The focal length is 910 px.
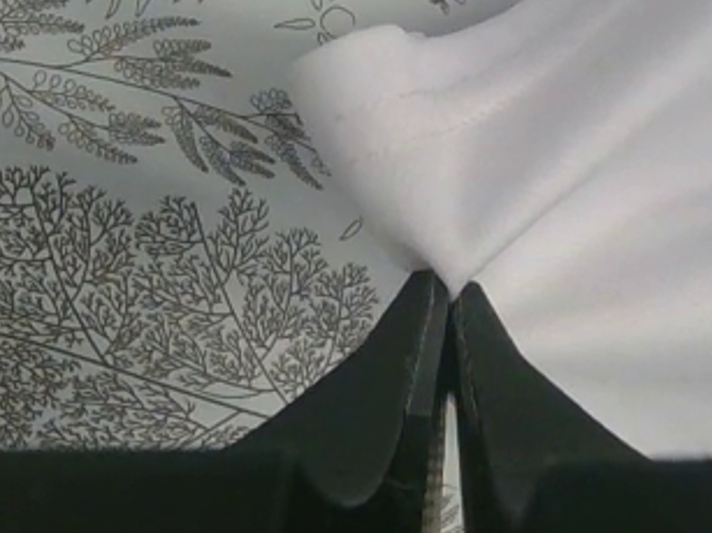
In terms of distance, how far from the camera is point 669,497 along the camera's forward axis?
0.107ft

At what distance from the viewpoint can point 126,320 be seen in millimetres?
226

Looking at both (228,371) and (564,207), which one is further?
(228,371)

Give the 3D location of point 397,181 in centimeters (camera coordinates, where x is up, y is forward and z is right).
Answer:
(1.7, 18.3, 0.9)

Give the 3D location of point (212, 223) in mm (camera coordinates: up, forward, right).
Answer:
(11, 224, -34)

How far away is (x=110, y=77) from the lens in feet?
0.69

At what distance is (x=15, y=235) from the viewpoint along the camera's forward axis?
0.21 meters

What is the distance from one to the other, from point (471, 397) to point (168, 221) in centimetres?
14.1

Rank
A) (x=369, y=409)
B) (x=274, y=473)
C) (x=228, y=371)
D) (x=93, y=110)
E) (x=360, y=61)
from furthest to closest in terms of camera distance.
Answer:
(x=228, y=371)
(x=93, y=110)
(x=360, y=61)
(x=369, y=409)
(x=274, y=473)

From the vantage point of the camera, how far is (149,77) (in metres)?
0.21

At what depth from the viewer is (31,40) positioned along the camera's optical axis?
0.672 ft

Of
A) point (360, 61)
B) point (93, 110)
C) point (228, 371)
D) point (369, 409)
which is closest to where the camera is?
point (369, 409)

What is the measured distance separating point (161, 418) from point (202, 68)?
0.283 feet

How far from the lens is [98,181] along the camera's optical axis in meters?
0.22

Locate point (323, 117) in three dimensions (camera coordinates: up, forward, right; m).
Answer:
(0.031, 0.190, -0.007)

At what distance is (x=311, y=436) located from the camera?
0.09 meters

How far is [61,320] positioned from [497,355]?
144 mm

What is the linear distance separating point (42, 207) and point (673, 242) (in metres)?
0.15

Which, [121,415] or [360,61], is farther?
[121,415]

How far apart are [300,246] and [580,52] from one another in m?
0.08

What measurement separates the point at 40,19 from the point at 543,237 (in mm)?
125

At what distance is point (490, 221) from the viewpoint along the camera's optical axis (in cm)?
18.7

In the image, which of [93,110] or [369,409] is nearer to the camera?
[369,409]
